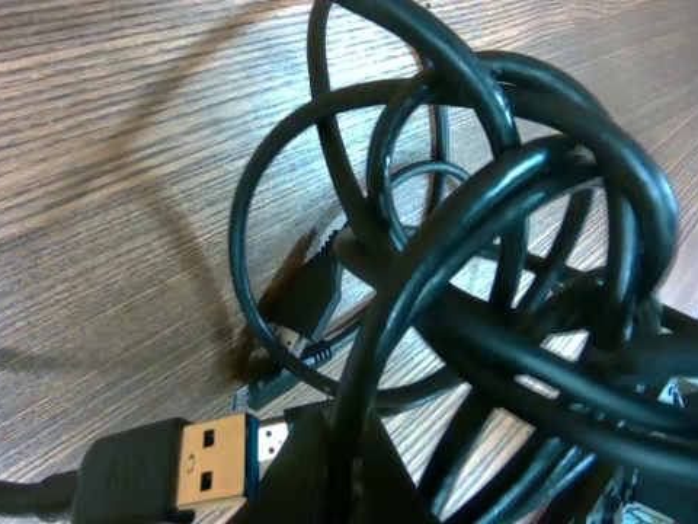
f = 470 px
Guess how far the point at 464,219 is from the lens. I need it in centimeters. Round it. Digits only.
7

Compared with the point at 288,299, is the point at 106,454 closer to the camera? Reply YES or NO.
YES

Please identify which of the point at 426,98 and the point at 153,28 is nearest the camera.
point at 426,98

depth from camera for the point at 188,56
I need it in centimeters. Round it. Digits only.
15

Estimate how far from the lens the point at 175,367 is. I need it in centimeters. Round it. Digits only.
16

